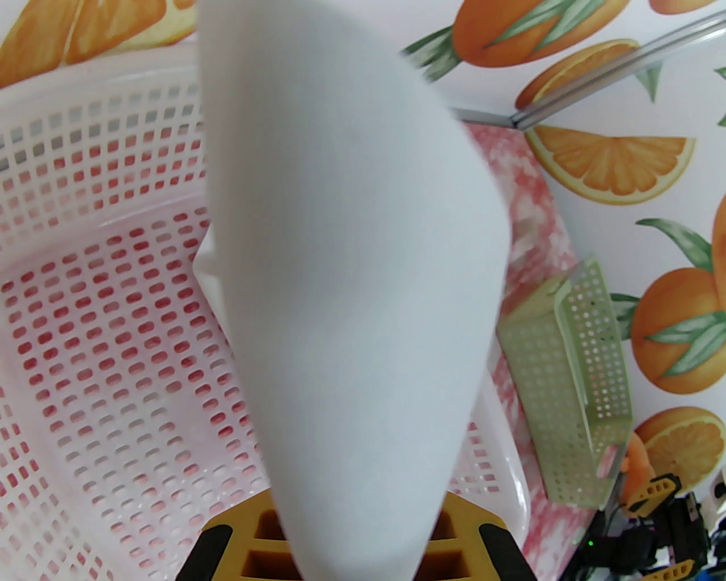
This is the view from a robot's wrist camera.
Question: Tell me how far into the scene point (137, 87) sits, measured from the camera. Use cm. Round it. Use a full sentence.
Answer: In this image, the depth of point (137, 87) is roughly 13 cm.

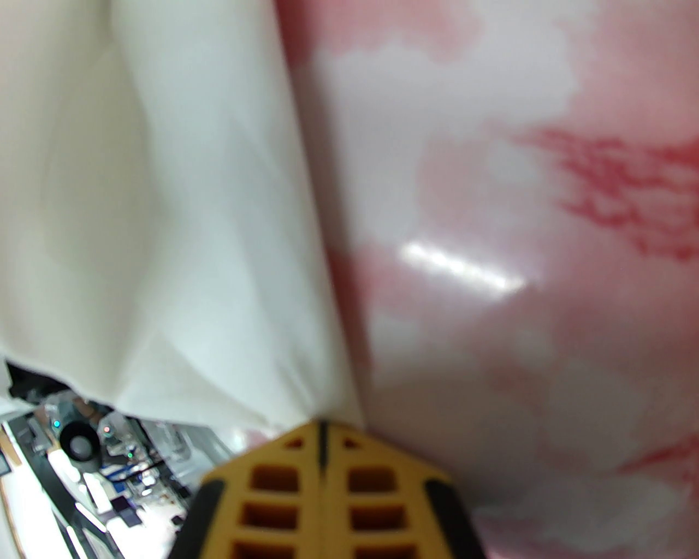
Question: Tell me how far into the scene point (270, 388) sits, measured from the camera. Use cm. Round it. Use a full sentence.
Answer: In this image, the depth of point (270, 388) is roughly 9 cm.

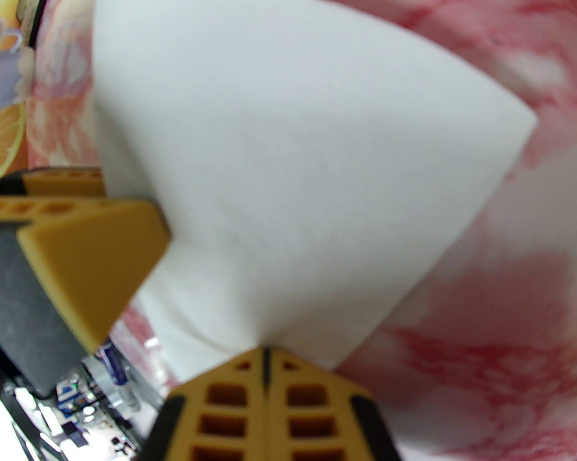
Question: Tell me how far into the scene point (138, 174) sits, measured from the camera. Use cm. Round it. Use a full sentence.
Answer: In this image, the depth of point (138, 174) is roughly 9 cm.

